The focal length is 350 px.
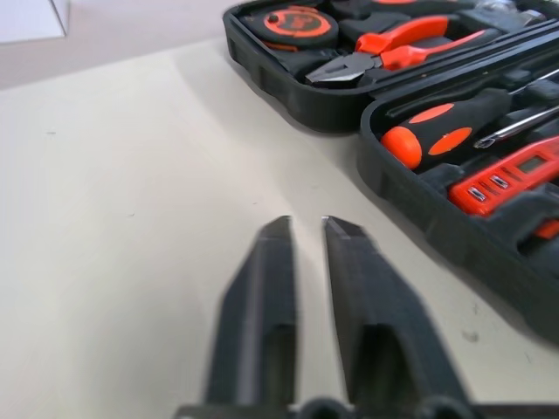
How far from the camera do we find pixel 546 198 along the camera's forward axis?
0.14m

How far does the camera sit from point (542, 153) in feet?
0.52

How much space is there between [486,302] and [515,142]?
9.4 centimetres

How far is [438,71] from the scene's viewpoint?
194mm

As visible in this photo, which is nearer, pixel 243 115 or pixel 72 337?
pixel 72 337

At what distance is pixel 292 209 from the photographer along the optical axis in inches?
6.12

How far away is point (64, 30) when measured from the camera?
263 mm

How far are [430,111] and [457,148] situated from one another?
0.89 inches

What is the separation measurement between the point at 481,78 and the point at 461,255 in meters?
0.12

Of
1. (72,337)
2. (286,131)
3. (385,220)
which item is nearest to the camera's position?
(72,337)

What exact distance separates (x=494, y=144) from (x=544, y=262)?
7.1cm

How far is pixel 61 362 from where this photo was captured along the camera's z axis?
11.0 centimetres

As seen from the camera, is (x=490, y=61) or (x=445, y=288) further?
(x=490, y=61)

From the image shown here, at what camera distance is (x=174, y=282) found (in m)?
0.13

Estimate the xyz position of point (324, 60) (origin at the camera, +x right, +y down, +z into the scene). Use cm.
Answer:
(2.8, -9.3, 21.3)

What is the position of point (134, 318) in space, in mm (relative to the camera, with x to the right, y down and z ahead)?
(-50, 38, 121)

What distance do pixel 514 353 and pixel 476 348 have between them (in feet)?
0.04

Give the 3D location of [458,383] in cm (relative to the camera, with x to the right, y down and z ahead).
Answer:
(3.1, 3.0, 6.0)

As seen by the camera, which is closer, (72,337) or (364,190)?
(72,337)

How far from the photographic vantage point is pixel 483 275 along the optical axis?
0.416 ft

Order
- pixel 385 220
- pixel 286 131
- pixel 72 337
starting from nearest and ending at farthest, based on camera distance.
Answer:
pixel 72 337, pixel 385 220, pixel 286 131

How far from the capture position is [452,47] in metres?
0.21

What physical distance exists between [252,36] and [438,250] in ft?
0.57
